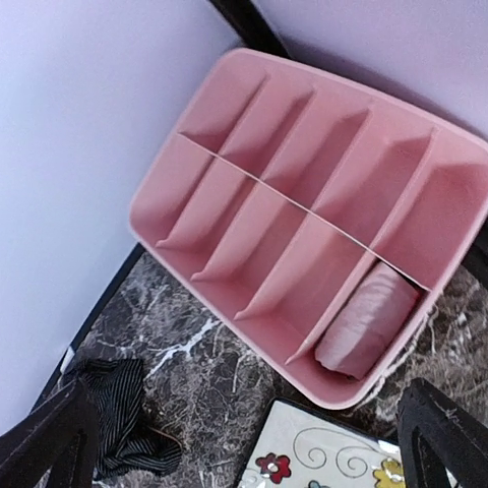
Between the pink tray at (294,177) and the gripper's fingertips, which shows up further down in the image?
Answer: the gripper's fingertips
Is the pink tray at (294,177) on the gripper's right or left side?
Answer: right
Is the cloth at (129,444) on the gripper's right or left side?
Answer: left
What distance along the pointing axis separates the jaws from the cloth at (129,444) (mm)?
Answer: 170
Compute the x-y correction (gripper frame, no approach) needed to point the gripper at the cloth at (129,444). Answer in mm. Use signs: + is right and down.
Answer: (-151, 311)
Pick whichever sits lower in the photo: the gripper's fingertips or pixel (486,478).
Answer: pixel (486,478)
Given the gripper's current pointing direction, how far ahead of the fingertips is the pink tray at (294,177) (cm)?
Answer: 27.2
